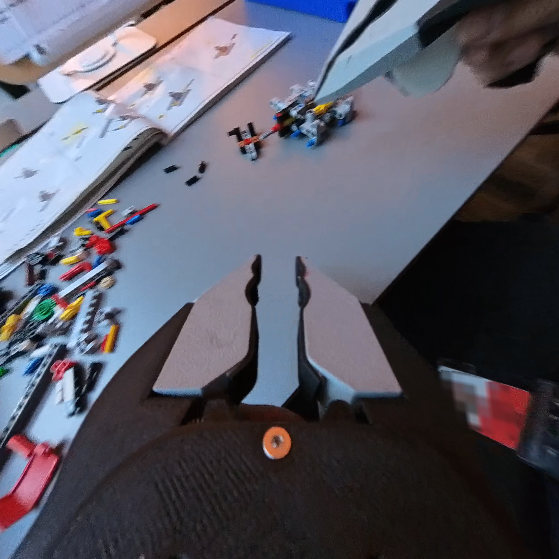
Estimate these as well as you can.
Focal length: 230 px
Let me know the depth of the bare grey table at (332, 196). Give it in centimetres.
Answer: 22.9 centimetres
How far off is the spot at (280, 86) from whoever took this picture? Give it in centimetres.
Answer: 32.0 centimetres
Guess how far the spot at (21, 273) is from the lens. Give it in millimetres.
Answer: 265 millimetres
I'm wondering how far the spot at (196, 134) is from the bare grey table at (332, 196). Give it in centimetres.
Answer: 21.6 centimetres
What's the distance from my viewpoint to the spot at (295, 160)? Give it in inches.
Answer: 10.2 inches
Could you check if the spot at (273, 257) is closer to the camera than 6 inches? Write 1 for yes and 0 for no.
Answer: 0
